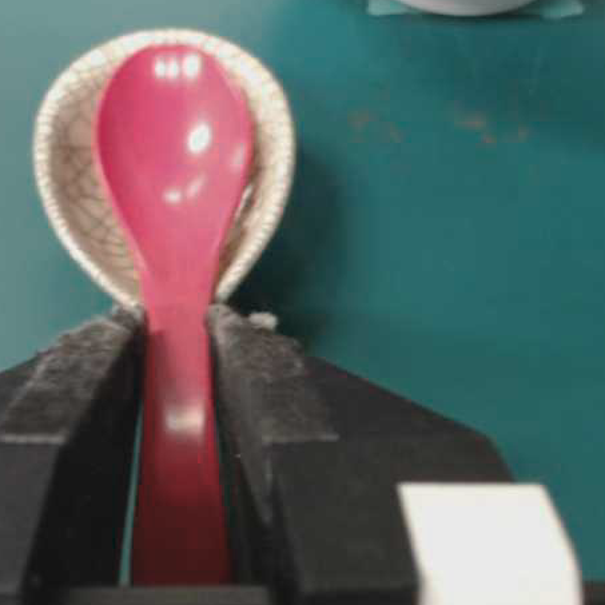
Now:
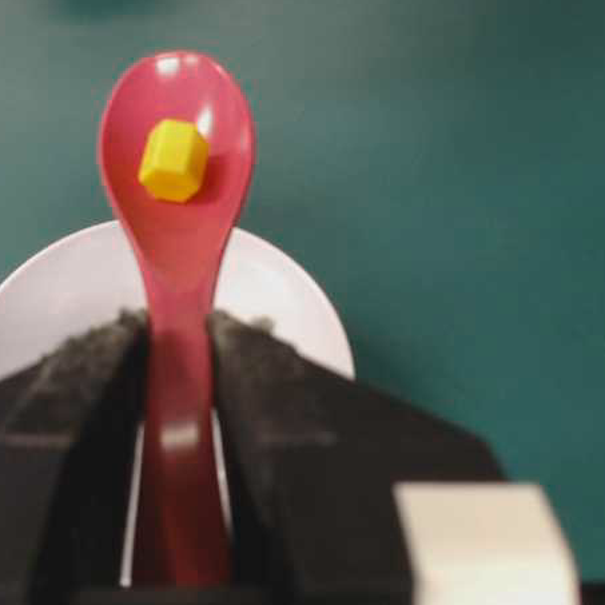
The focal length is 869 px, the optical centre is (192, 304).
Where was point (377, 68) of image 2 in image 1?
out of view
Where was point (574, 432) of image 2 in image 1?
out of view
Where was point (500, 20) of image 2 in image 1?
out of view
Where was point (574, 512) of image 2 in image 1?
out of view
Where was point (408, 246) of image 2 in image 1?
out of view
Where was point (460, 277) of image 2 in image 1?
out of view
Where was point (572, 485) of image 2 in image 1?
out of view
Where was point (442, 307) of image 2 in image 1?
out of view
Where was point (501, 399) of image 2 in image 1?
out of view
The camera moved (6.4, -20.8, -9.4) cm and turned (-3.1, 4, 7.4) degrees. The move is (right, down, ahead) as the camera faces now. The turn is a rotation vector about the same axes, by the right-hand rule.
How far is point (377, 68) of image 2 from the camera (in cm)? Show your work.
Same point in image 1: out of view, so can't triangulate
Estimated depth: about 51.1 cm
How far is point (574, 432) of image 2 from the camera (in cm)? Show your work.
Same point in image 1: out of view, so can't triangulate
Estimated depth: about 38.4 cm
